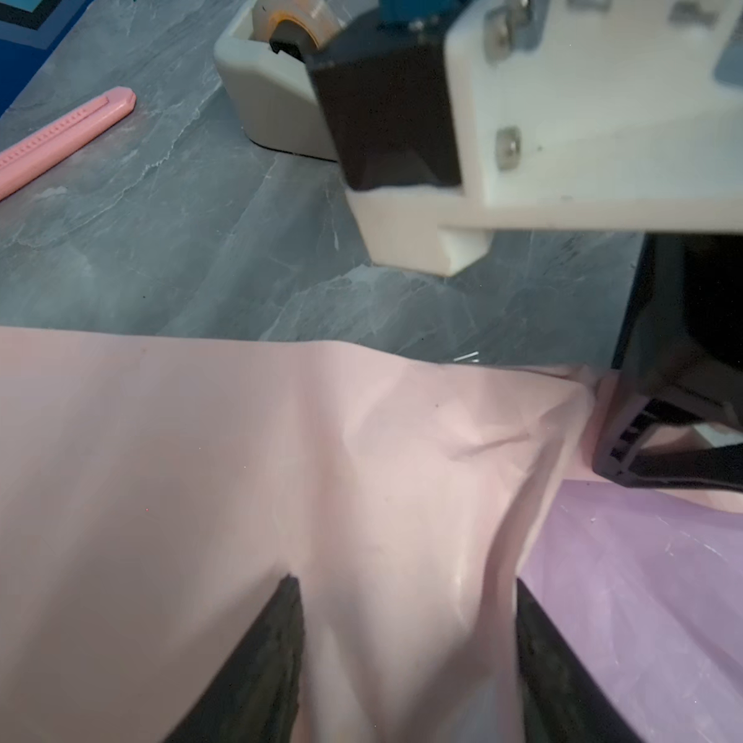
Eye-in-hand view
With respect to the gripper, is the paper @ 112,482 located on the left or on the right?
Left.
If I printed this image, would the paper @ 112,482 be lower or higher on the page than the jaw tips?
Higher.
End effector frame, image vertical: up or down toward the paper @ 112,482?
Up.
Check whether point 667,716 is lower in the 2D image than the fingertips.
Yes.
